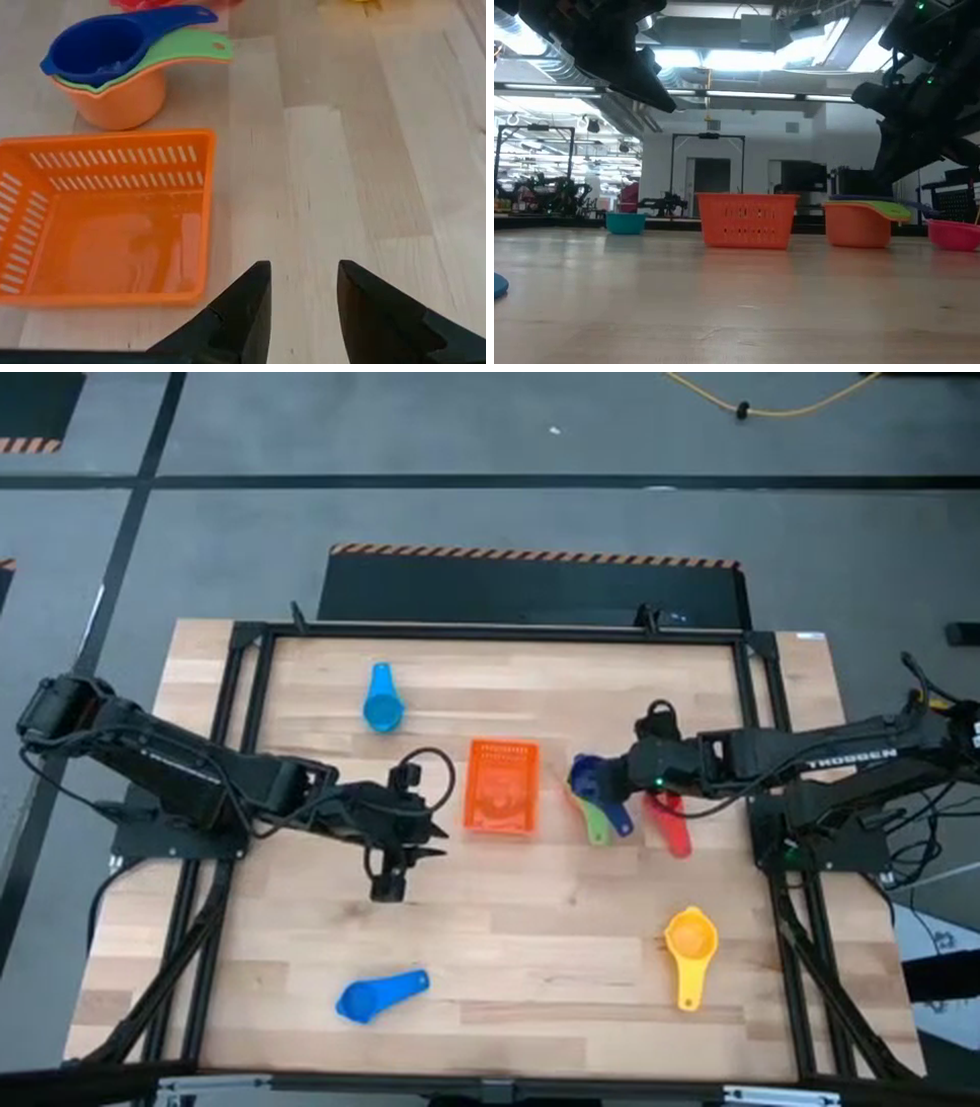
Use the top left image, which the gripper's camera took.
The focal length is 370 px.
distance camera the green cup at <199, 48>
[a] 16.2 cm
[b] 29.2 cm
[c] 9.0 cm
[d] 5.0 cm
b
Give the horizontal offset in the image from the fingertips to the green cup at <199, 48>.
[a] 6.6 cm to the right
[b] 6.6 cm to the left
b
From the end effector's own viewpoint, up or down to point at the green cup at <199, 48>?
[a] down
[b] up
b
